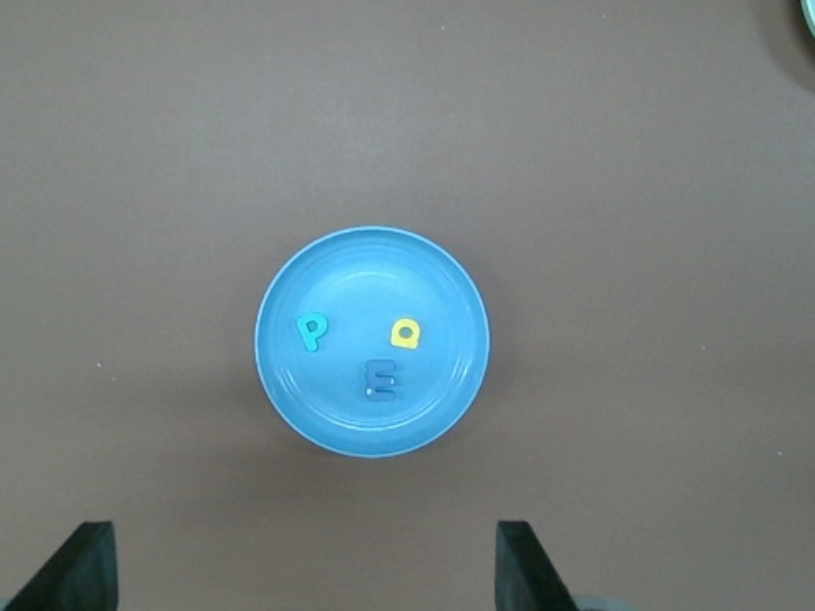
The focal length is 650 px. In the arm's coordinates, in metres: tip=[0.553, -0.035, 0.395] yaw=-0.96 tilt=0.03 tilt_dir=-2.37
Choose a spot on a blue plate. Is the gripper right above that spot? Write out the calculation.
Blue plate: pixel (370, 327)
Going straight down, the gripper lands at: (335, 311)
Gap right in the image ≈ 0.031 m
Gap up in the image ≈ -0.015 m
Image right, in the arm's axes = (cos(yaw), sin(yaw)) = (cos(-0.96), sin(-0.96)) = (0.574, -0.819)
Image up, in the arm's axes = (-sin(yaw), cos(yaw)) = (0.819, 0.574)
Move = gap right · image right + gap up · image up = 0.031 · (0.574, -0.819) + (-0.015) · (0.819, 0.574) = (0.006, -0.034) m
Target = tip + move = (0.553, -0.035) + (0.006, -0.034) = (0.559, -0.069) m
Length of the move = √(0.006² + (-0.034)²) = 0.035 m
Lined up (within 0.02 m)? 0.035 ≥ 0.02, so no
